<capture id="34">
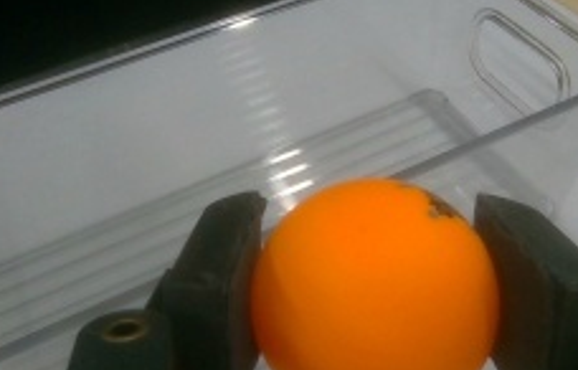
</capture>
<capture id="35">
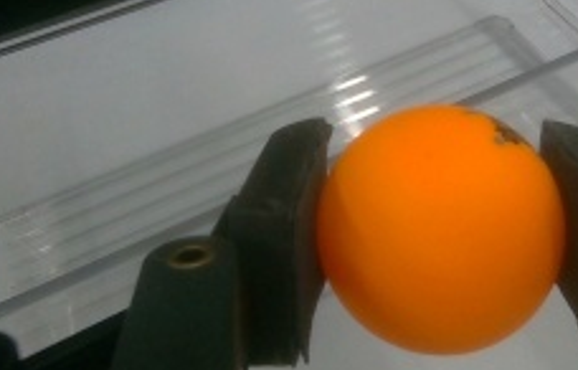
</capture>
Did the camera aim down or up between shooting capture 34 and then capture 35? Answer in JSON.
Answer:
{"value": "down"}
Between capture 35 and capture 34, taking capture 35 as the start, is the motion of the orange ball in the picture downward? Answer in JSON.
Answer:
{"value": "yes"}
